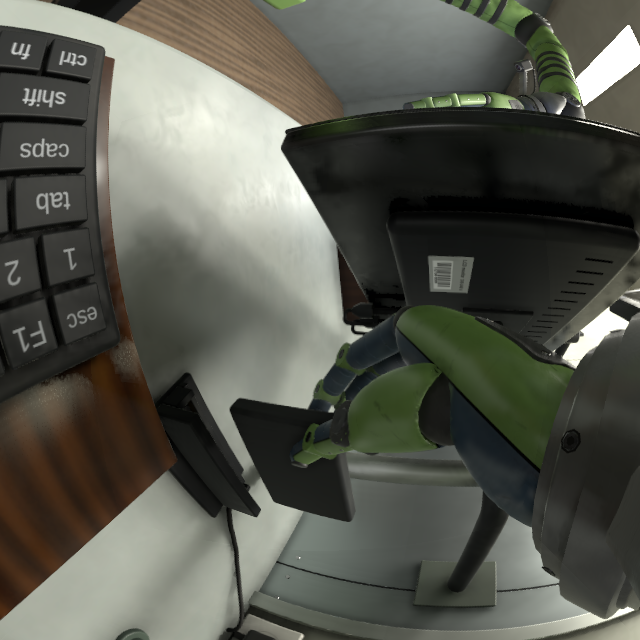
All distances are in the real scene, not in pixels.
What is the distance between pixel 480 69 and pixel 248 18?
3379 mm

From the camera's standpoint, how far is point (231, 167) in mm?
285

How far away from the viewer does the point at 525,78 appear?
0.25 meters

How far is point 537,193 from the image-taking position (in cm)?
15.4

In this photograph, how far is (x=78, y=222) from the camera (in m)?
0.07

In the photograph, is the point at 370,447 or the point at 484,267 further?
the point at 484,267

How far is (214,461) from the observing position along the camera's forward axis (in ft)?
0.64

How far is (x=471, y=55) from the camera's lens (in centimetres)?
243.2

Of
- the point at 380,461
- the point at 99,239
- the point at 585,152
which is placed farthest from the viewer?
the point at 380,461

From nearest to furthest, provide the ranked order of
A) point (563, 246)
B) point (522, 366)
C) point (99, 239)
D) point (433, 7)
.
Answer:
point (522, 366), point (99, 239), point (563, 246), point (433, 7)

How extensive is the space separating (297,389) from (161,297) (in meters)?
0.28

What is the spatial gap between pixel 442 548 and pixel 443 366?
1.512ft

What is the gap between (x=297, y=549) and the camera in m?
0.38

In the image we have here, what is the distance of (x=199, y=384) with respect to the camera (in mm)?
250

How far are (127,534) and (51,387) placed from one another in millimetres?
168

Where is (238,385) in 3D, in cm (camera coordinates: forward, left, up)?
(30.7, 8.9, -7.2)

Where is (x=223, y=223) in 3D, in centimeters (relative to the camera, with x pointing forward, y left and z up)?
(28.1, 10.0, 10.0)

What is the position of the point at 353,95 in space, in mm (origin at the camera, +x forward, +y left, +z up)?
(3999, -575, 3854)

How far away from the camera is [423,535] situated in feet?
1.22

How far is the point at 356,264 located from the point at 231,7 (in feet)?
9.26

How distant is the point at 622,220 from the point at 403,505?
524mm

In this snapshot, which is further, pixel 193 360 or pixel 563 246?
pixel 193 360

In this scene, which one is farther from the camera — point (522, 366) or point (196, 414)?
point (196, 414)
